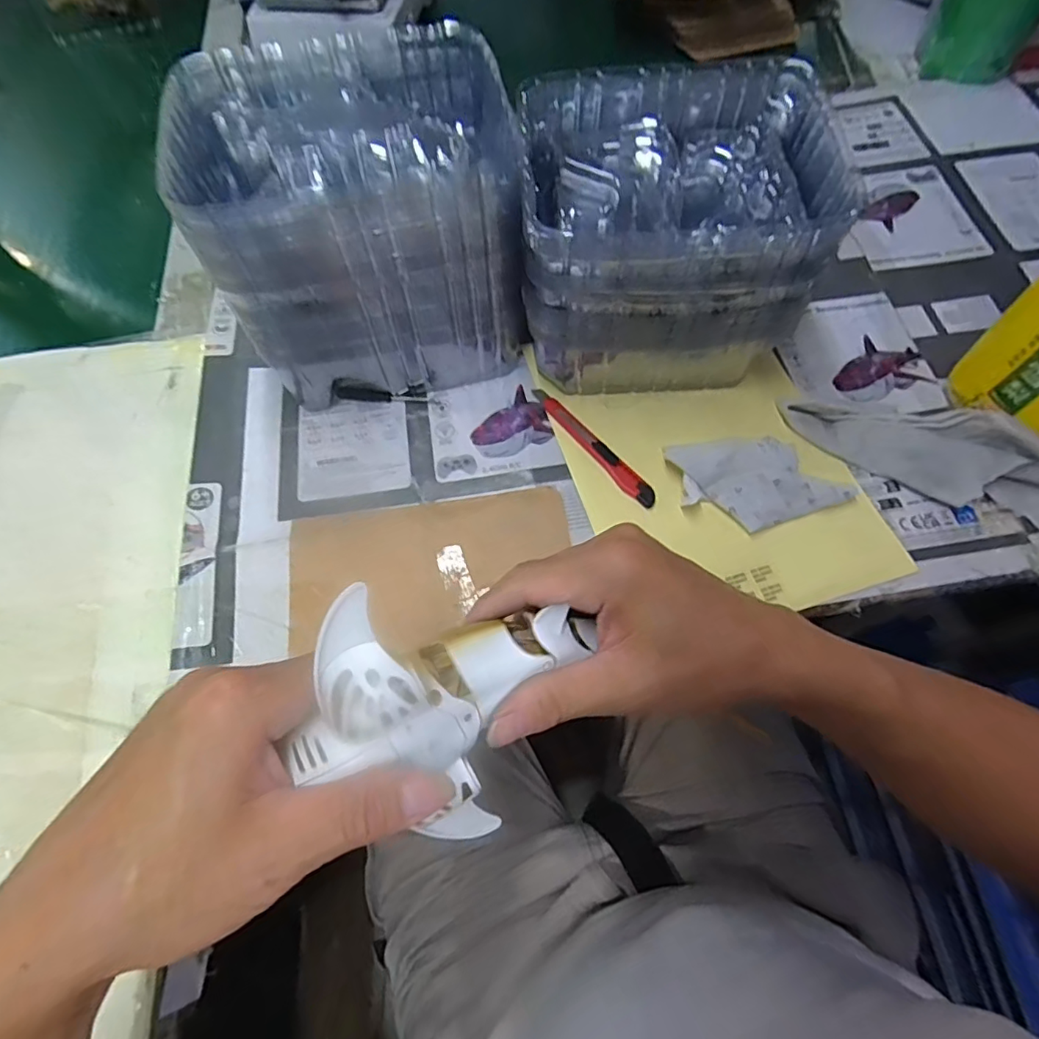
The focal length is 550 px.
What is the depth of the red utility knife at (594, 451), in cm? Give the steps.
Edges: (533, 393), (654, 505)
Actual size parallel to the image plane ≈ 13.4 cm
Apparent size = √((654 − 533)² + (505 − 393)²) = 165 px
Distance from the camera = focal length × actual size / apparent size = 550 × 13.4 / 165 = 44.7 cm
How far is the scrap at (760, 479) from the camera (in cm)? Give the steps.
Edges: (683, 506), (850, 486)
Actual size parallel to the image plane ≈ 12.7 cm
Apparent size = √((850 − 683)² + (506 − 486)²) = 168 px
Distance from the camera = focal length × actual size / apparent size = 550 × 12.7 / 168 = 41.6 cm
